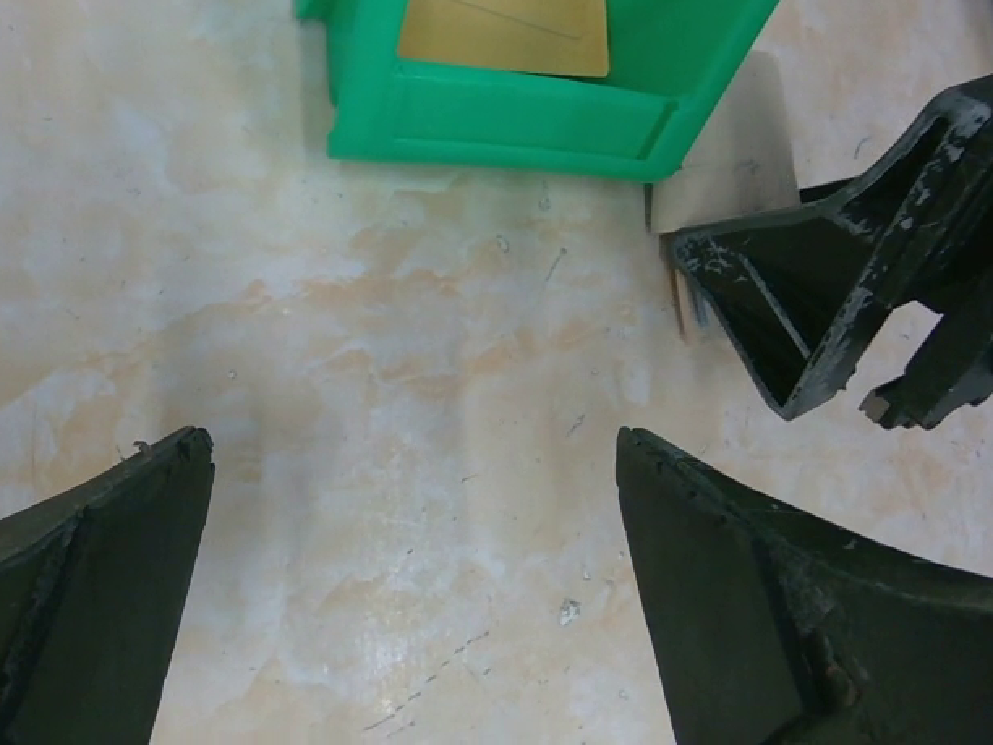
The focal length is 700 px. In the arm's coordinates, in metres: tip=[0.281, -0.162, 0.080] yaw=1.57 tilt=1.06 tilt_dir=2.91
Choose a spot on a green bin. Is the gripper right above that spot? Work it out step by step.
Green bin: pixel (426, 112)
Where the gripper would land: (324, 450)
Offset right in the image ~ 0.013 m
Offset up in the image ~ 0.090 m
Image right, in the arm's axes = (cos(yaw), sin(yaw)) = (cos(1.57), sin(1.57)) = (0.001, 1.000)
Image up, in the arm's axes = (-sin(yaw), cos(yaw)) = (-1.000, 0.001)
Move = offset right * image right + offset up * image up = 0.013 * (0.001, 1.000) + 0.090 * (-1.000, 0.001) = (-0.090, 0.013) m
Goal = tip + move = (0.281, -0.162) + (-0.090, 0.013) = (0.191, -0.149) m
Length of the move = sqrt((-0.090)**2 + 0.013**2) = 0.091 m
Lined up (within 0.02 m)? 0.091 >= 0.02, so no
